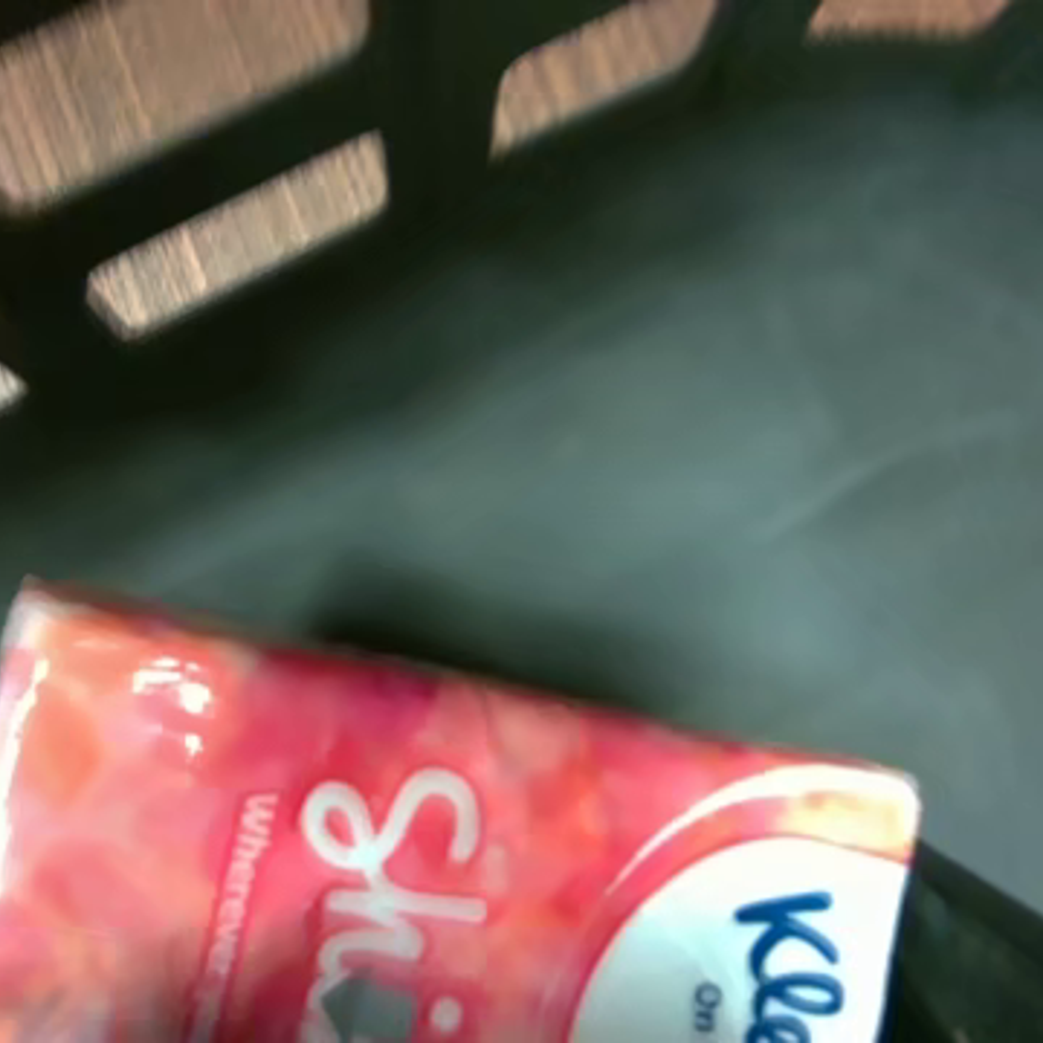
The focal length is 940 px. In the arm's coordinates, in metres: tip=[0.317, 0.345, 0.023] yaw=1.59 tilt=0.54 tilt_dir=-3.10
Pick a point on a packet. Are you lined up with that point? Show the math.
Packet: at (314, 850)
Going straight down, the gripper lands at: (386, 856)
Gap right in the picture ≈ -0.005 m
Gap up in the picture ≈ 0.008 m
Picture right, in the arm's axes = (cos(yaw), sin(yaw)) = (cos(1.59), sin(1.59)) = (-0.019, 1.000)
Picture up, in the arm's axes = (-sin(yaw), cos(yaw)) = (-1.000, -0.019)
Move = gap right × picture right + gap up × picture up = -0.005 × (-0.019, 1.000) + 0.008 × (-1.000, -0.019) = (-0.008, -0.005) m
Target = tip + move = (0.317, 0.345) + (-0.008, -0.005) = (0.309, 0.340) m
Length of the move = √((-0.008)² + (-0.005)²) = 0.009 m
Lined up (within 0.02 m)? 0.009 < 0.02, so yes
